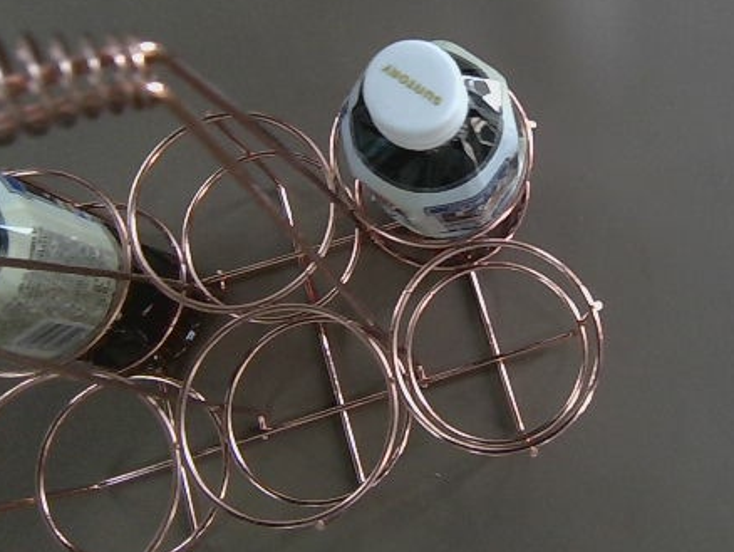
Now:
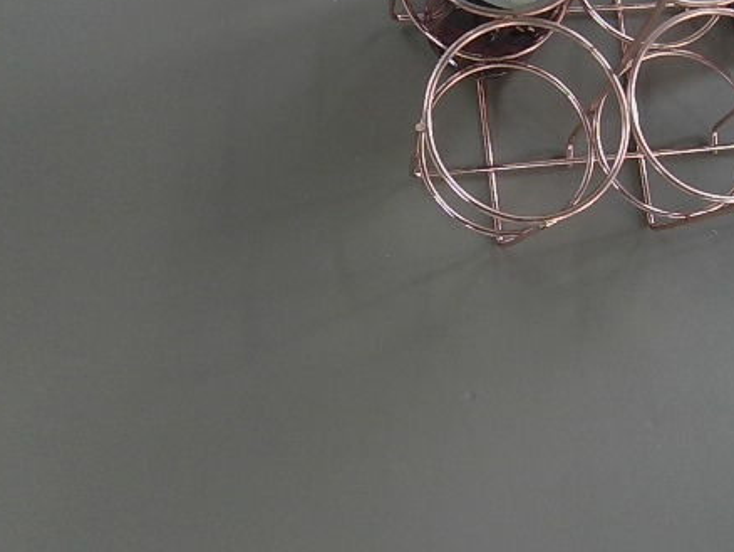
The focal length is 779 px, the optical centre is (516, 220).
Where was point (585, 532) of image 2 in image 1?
out of view
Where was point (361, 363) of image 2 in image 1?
out of view
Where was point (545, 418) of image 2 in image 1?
out of view
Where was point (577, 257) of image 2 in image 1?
[282, 539]
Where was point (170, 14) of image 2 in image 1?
out of view
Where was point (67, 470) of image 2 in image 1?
out of view
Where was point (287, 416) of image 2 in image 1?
out of view
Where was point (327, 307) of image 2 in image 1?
out of view
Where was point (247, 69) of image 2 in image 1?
out of view
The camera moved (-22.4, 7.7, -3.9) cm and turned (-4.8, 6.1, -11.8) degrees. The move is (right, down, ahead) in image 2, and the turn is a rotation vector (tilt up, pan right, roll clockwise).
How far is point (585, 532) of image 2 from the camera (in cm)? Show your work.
Match in image 1: out of view, so can't triangulate
Depth by eye ≈ 41.5 cm
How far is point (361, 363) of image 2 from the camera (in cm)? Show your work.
Match in image 1: out of view, so can't triangulate
Depth by eye ≈ 40.6 cm
